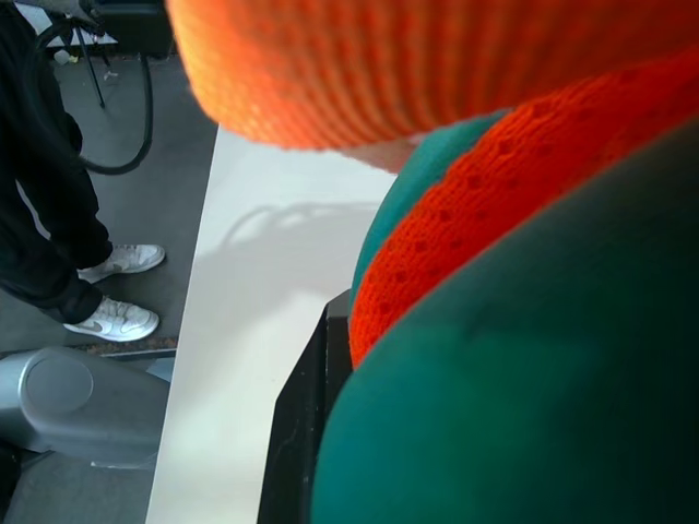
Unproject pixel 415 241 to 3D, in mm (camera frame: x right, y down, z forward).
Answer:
(11, -3, 67)

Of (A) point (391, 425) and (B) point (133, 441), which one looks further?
(B) point (133, 441)

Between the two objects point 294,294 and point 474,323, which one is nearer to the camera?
point 474,323

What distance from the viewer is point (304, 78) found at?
0.149ft

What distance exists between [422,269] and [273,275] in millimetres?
267

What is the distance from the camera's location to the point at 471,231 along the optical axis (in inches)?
2.59

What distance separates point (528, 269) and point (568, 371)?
1.5 cm

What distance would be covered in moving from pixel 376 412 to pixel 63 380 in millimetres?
409

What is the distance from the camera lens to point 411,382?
2.53 inches

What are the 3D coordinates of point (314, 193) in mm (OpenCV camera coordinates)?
(-26, -60, 385)

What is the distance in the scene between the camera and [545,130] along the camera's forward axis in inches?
2.28

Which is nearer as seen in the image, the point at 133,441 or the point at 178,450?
the point at 178,450

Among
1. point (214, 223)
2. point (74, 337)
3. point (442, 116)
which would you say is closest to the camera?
point (442, 116)

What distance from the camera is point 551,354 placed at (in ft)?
0.199

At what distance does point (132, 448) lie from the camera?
43.8 centimetres

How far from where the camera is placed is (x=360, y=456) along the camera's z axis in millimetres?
63

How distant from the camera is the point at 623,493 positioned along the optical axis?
0.182 feet

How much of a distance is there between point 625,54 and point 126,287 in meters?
1.231

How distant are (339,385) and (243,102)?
4.5 cm

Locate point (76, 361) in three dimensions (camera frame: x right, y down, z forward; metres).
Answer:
(-0.244, 0.092, 0.391)

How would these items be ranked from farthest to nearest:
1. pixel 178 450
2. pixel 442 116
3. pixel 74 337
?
pixel 74 337
pixel 178 450
pixel 442 116

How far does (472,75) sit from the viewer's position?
4.6 centimetres

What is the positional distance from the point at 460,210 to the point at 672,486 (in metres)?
0.045
